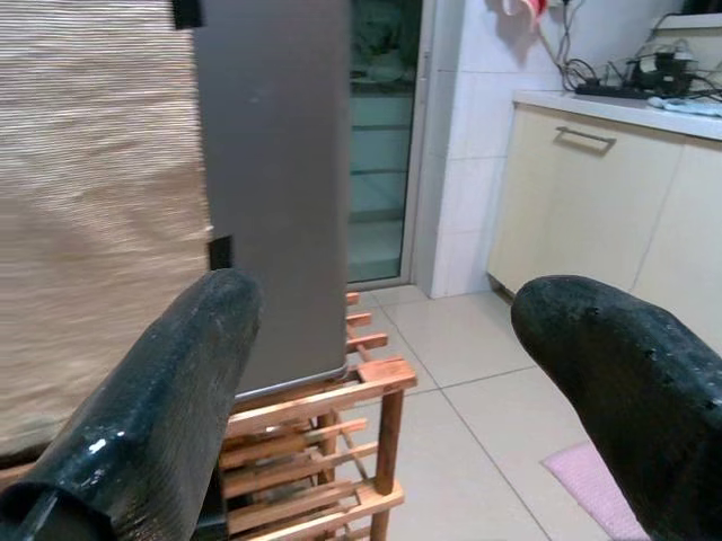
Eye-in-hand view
From this vantage point, how far off is pixel (659, 390)?
Options: 0.031 m | 0.135 m | 0.280 m | 0.065 m
Answer:
0.065 m
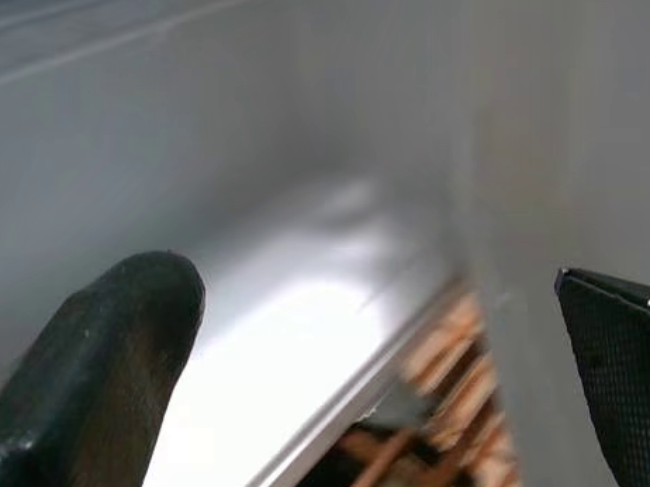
From this vantage point, how far off is pixel (367, 387)?
Options: 0.224 m | 0.100 m | 0.150 m | 0.335 m
Answer:
0.335 m
